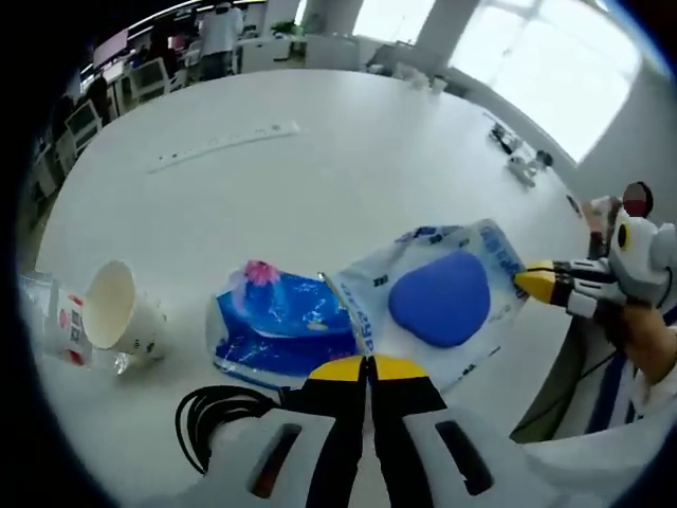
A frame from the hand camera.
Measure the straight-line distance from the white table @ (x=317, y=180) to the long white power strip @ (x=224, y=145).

Approximately 8 inches.

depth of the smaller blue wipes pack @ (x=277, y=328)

The camera is 7 inches from the smaller blue wipes pack @ (x=277, y=328).

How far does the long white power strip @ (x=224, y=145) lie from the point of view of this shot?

It's roughly 12 inches from the lens.

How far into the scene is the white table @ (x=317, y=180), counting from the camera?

It's roughly 12 inches from the lens.

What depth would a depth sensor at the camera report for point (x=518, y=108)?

It's roughly 53 inches from the lens.

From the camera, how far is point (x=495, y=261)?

Estimated at 8 inches.

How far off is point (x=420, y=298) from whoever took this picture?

6 inches.

